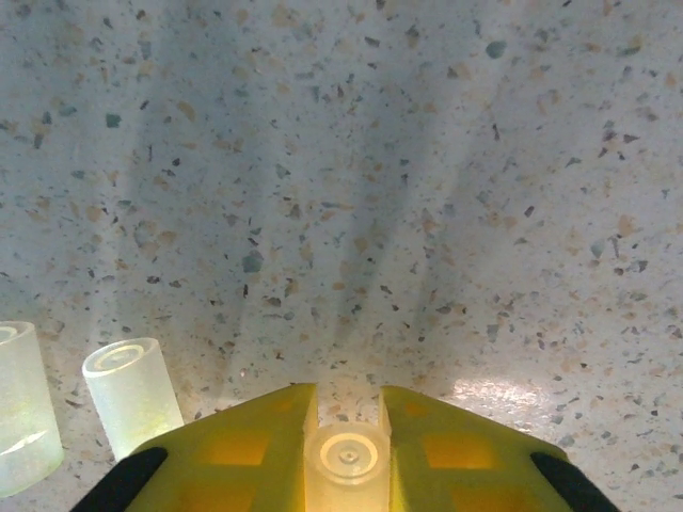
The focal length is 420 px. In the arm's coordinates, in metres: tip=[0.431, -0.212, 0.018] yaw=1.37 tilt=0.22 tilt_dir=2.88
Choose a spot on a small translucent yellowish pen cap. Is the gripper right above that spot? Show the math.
Small translucent yellowish pen cap: at (347, 462)
Going straight down, the gripper lands at: (347, 397)
Error right in the image ≈ -0.001 m
Error up in the image ≈ -0.007 m
Image right, in the arm's axes = (cos(yaw), sin(yaw)) = (cos(1.37), sin(1.37)) = (0.199, 0.980)
Image up, in the arm's axes = (-sin(yaw), cos(yaw)) = (-0.980, 0.199)
Move = error right × image right + error up × image up = -0.001 × (0.199, 0.980) + (-0.007) × (-0.980, 0.199) = (0.007, -0.002) m
Target = tip + move = (0.431, -0.212) + (0.007, -0.002) = (0.438, -0.214) m
Distance to move = √(0.007² + (-0.002)²) = 0.007 m
Lined up (within 0.02 m)? 0.007 < 0.02, so yes
